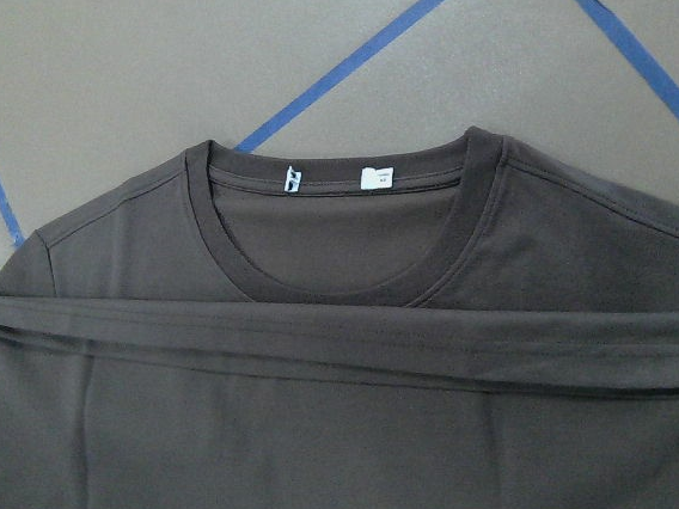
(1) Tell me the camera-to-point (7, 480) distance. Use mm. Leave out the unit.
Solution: 386
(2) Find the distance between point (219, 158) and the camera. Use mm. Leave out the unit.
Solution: 360
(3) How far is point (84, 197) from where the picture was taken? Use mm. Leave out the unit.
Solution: 395
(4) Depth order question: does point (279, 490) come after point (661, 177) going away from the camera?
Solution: yep
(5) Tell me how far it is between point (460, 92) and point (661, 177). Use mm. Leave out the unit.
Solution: 113
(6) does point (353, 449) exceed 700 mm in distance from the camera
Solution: nope
